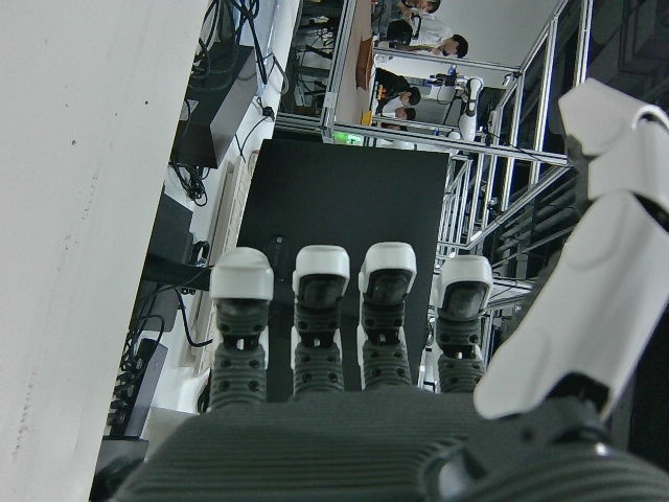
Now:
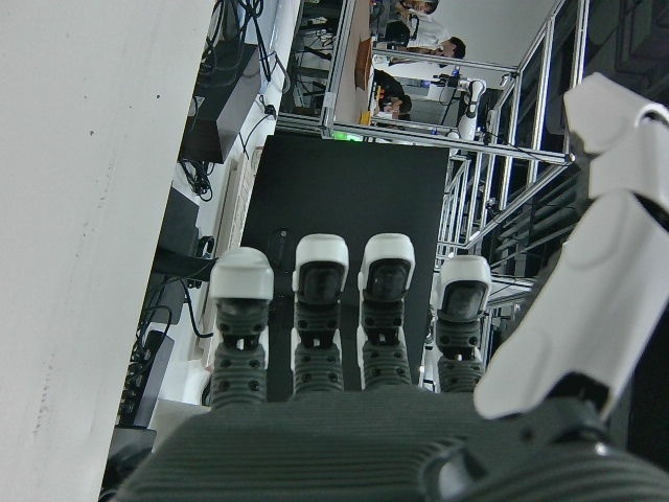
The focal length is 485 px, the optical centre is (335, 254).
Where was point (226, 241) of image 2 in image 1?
[221, 245]
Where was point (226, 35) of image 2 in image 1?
[222, 36]
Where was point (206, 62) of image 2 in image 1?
[199, 65]
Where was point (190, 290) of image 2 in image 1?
[184, 296]
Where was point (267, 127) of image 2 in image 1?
[264, 129]
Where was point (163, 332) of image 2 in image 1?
[156, 340]
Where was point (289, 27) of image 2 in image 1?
[287, 28]
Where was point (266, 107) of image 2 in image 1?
[263, 109]
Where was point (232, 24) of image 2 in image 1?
[227, 26]
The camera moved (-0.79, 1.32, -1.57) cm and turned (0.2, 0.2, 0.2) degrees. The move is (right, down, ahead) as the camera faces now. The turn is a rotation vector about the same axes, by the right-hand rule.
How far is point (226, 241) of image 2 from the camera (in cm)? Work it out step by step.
Match in image 1: (221, 245)
Lens distortion: small
Without the rotation = (221, 245) rotated by (-0.2, -0.2, -0.2) degrees = (219, 247)
Parallax in x = 219 - 226 = -7 px, too small to triangulate
Depth by eye: about 91.3 cm
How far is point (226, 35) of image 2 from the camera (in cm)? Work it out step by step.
Match in image 1: (222, 36)
Lens distortion: small
Without the rotation = (222, 36) rotated by (-0.2, -0.2, -0.2) degrees = (220, 38)
Parallax in x = 220 - 226 = -6 px, too small to triangulate
Depth by eye: about 79.9 cm
